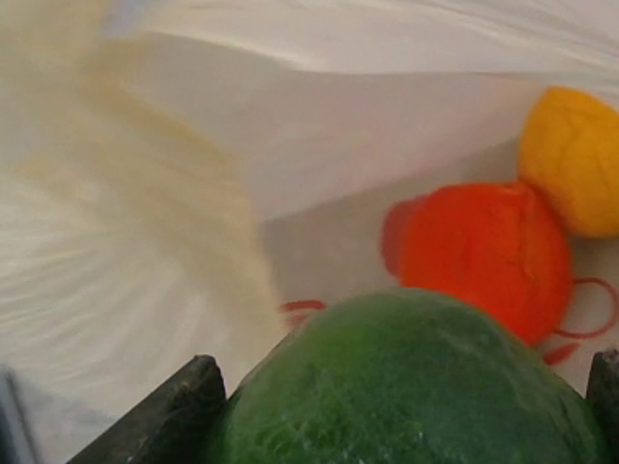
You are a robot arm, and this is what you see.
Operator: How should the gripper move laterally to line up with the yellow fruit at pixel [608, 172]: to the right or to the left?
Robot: right
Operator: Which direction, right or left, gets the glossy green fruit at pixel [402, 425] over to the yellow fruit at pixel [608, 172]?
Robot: right
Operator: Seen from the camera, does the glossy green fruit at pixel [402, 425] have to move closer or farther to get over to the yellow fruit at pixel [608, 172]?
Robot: farther
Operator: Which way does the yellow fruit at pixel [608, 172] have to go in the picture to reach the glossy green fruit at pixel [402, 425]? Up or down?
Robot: down
